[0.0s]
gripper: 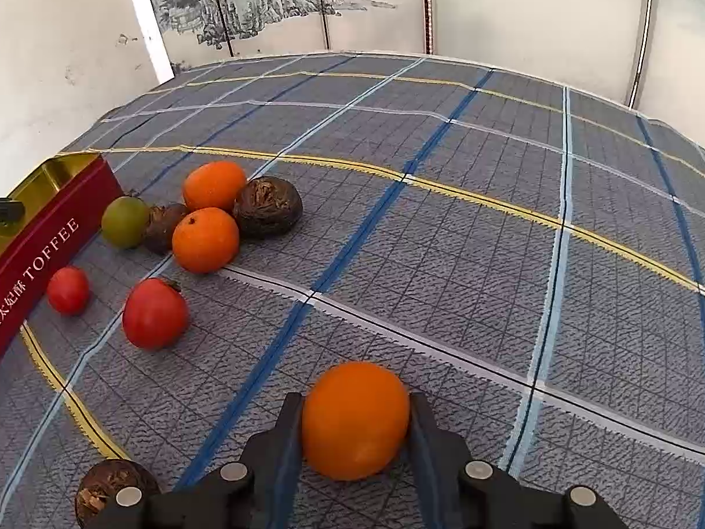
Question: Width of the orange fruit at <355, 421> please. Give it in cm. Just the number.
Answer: 3.2

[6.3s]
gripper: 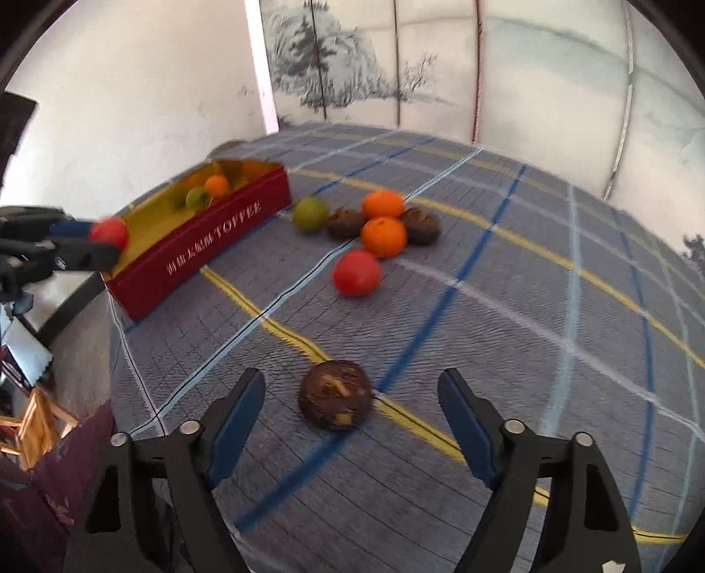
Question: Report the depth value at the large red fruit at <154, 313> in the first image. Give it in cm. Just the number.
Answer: 13.7

